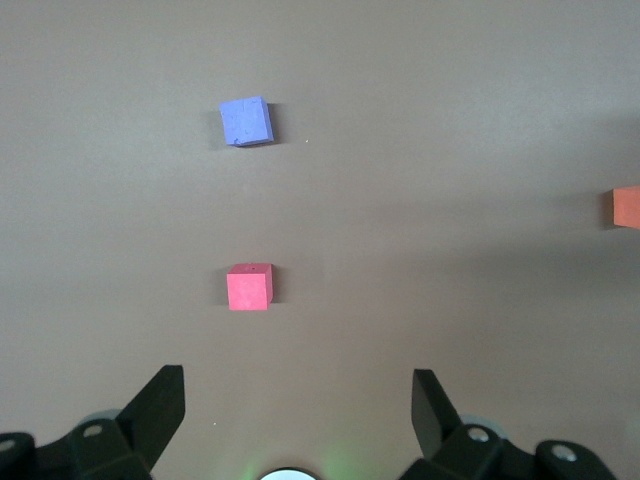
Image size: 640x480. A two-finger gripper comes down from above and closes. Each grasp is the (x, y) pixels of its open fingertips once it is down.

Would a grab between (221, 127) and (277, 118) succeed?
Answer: Yes

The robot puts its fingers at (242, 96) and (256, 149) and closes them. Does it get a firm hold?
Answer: Yes

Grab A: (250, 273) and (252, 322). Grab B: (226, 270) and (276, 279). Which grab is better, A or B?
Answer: B

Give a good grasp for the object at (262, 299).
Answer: [[226, 290], [277, 284]]

